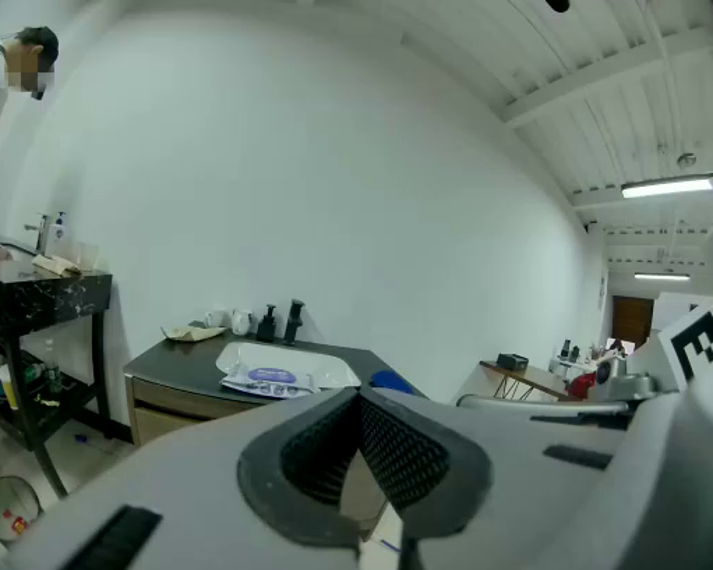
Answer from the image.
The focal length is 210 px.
(1) Compared with pixel <431, 252>, is pixel <526, 283> farther from the camera? Write 1 for yes and 0 for no.
Solution: 1
(2) distance camera the pack at <271, 379>
Solution: Roughly 43.7 centimetres
(3) Determine the distance from the pack at <271, 379> to pixel <431, 252>.
Solution: Roughly 97.4 centimetres
(4) How far into the scene is pixel <501, 250>, counting from the camera?
Solution: Roughly 132.3 centimetres
(5) closest to cam between pixel <455, 330> and pixel <392, 108>?
Solution: Pixel <392, 108>
(6) Guess how far pixel <489, 229> is from the lens.
Solution: Roughly 125.7 centimetres
